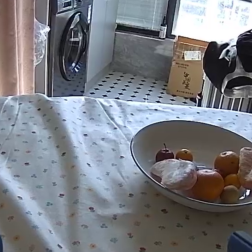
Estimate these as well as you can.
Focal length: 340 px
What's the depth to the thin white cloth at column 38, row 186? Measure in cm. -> 42.2 cm
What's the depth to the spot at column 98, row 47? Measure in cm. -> 262.0 cm
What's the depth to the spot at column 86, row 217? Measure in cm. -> 38.1 cm
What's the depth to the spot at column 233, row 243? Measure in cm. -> 12.5 cm
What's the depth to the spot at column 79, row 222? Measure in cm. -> 37.1 cm
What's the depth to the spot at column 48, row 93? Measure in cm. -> 194.2 cm
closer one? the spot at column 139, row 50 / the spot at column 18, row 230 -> The spot at column 18, row 230
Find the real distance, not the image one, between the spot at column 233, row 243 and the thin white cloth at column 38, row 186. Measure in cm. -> 33.7 cm
